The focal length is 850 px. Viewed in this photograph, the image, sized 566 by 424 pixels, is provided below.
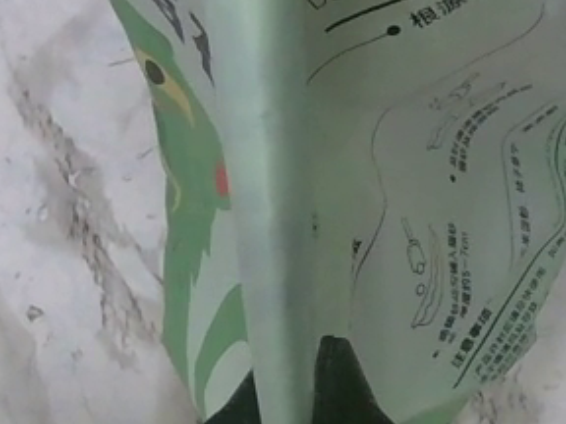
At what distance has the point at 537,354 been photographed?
0.993 ft

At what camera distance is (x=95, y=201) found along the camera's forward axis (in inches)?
13.91

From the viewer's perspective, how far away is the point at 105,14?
358 mm

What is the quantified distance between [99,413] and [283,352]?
10.56 inches

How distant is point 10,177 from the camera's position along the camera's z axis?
1.195ft

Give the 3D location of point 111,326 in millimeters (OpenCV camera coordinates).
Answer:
(-68, 47, 348)

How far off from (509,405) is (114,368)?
0.16 m

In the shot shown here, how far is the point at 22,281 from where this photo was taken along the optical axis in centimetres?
35.9

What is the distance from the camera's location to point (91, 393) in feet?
1.14

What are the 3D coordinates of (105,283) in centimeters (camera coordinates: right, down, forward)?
(-7.1, 2.9, 35.0)

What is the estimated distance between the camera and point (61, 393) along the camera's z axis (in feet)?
1.15

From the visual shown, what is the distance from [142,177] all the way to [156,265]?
0.04 meters

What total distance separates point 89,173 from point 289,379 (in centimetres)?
27.1

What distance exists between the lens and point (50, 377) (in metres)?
0.35
